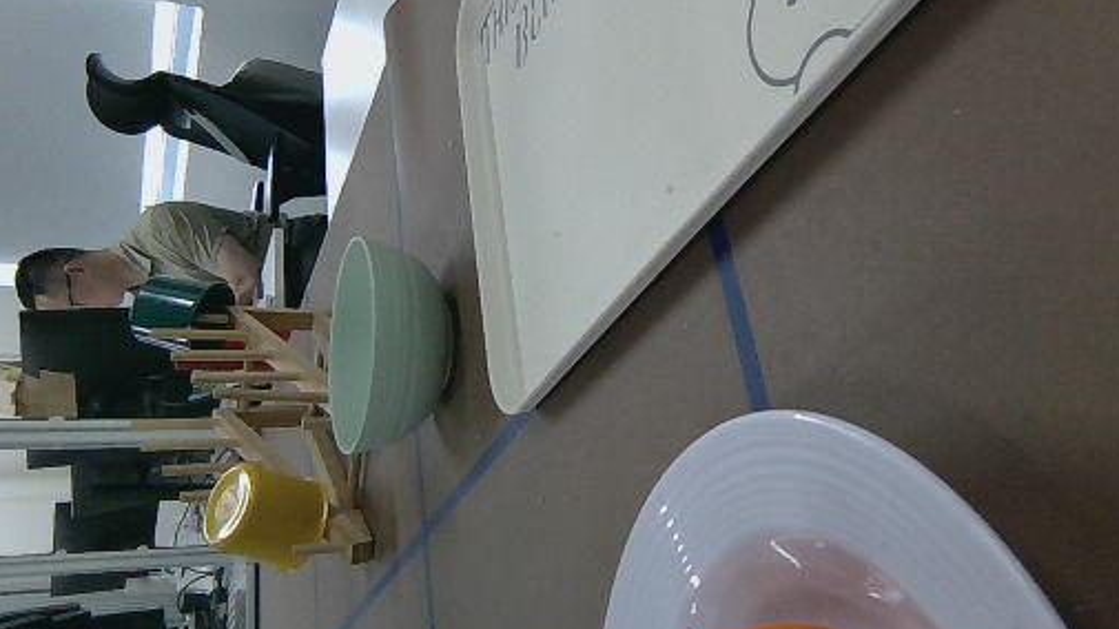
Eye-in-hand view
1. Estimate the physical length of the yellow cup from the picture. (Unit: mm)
approx. 93 millimeters
